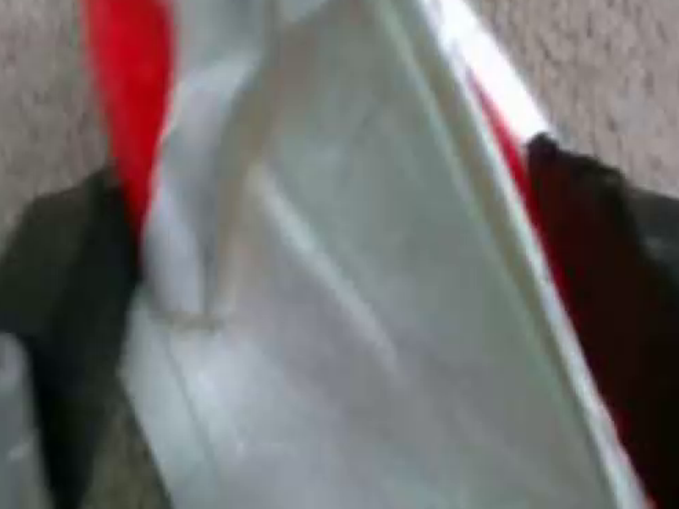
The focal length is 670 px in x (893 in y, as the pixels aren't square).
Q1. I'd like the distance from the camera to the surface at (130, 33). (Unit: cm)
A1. 11.4 cm

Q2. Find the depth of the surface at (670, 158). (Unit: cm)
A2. 15.6 cm

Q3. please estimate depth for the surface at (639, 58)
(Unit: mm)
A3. 159 mm

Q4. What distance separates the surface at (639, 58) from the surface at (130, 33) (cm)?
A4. 11.5 cm

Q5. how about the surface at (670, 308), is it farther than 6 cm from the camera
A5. Yes

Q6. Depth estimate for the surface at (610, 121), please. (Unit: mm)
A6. 155 mm

